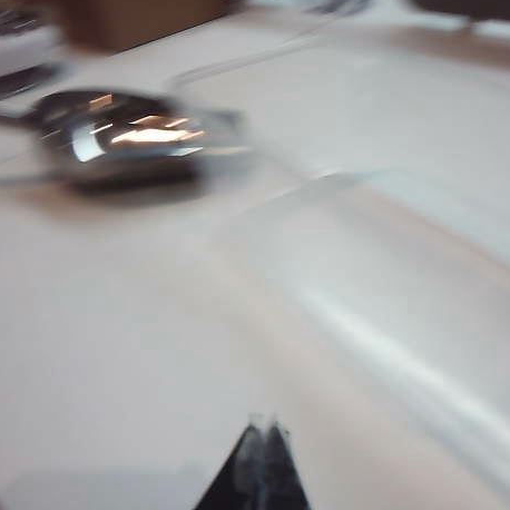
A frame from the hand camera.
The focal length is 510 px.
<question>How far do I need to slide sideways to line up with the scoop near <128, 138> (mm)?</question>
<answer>left 125 millimetres</answer>
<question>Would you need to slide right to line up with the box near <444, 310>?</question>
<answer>yes</answer>
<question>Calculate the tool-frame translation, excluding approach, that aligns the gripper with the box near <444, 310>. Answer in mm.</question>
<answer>right 87 millimetres, down 66 millimetres</answer>
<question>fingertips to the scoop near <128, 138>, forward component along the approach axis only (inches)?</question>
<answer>about 12.0 inches</answer>
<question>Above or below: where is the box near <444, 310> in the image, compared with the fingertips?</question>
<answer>above</answer>
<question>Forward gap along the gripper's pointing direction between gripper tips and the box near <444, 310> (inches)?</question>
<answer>about 6.3 inches</answer>
